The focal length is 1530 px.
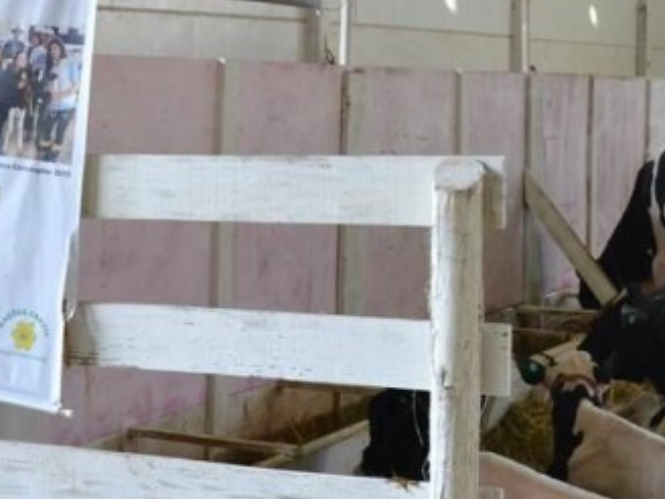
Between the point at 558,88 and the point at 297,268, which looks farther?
the point at 558,88

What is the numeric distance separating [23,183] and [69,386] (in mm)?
1389

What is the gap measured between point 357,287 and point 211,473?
3.57 meters

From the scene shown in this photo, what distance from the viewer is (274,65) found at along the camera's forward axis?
6.40 meters

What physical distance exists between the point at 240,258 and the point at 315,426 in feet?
3.04

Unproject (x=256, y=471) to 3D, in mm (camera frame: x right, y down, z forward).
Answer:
(-181, 530, 3685)

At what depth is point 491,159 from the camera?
142 inches

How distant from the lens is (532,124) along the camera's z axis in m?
9.42

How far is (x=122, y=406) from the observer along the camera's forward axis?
5.39 meters

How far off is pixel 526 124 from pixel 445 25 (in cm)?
940

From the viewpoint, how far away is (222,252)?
5990 mm

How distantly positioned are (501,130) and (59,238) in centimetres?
550

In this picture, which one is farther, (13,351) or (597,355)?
(597,355)

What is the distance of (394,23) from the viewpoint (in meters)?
17.3

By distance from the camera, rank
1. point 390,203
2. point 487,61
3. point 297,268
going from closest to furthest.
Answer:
point 390,203, point 297,268, point 487,61

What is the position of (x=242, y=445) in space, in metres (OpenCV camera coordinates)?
(-0.31, 0.68, 5.36)

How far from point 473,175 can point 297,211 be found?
462 mm

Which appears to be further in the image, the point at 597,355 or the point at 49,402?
the point at 597,355

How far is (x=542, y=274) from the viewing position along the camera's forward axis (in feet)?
31.9

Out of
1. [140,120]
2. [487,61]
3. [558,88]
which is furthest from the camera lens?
[487,61]

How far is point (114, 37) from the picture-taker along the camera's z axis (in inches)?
472

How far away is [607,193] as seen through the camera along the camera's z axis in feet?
35.5

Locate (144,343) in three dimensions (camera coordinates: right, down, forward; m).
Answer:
(-0.46, 0.23, 3.81)
